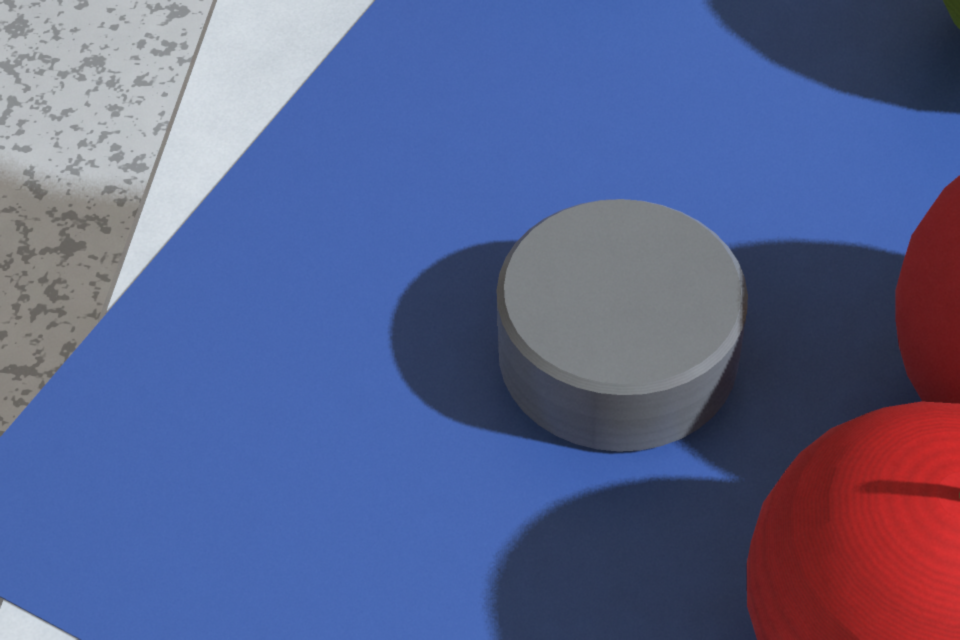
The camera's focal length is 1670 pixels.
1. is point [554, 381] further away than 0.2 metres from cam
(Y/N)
Y
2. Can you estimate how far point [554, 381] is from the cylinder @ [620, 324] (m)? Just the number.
0.018
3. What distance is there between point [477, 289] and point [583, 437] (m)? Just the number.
0.047
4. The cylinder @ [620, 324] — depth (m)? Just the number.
0.324
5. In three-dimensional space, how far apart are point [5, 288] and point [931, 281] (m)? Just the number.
0.955
